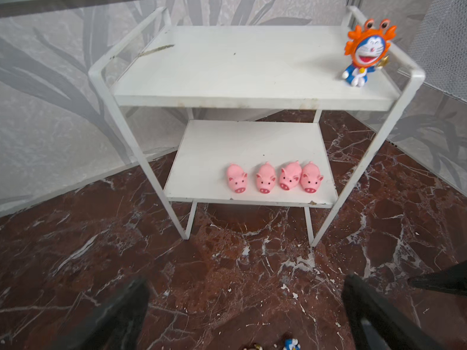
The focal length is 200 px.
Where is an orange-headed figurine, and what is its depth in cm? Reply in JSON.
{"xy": [367, 48], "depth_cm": 17.7}
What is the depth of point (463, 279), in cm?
20.9
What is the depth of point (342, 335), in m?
0.348
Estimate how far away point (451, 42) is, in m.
0.488
